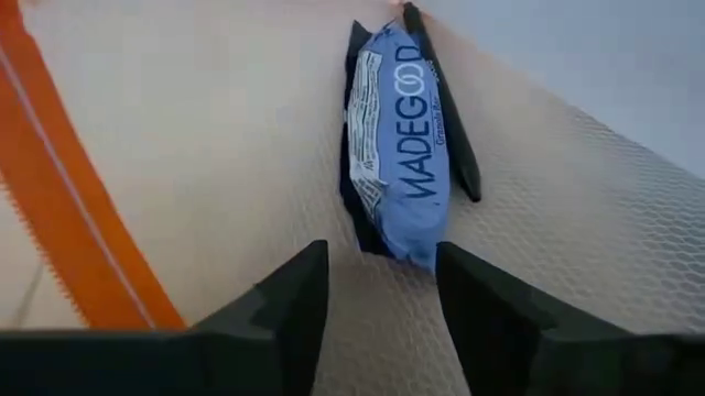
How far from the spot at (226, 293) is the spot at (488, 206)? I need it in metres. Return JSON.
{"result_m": 0.100}
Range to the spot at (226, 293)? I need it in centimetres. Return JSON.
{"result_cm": 10.1}
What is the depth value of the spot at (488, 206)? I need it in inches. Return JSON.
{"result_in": 5.5}
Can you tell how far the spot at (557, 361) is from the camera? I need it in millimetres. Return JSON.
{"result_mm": 53}
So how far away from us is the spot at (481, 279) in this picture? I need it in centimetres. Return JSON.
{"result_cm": 7.7}
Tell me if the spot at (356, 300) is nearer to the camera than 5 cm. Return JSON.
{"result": false}
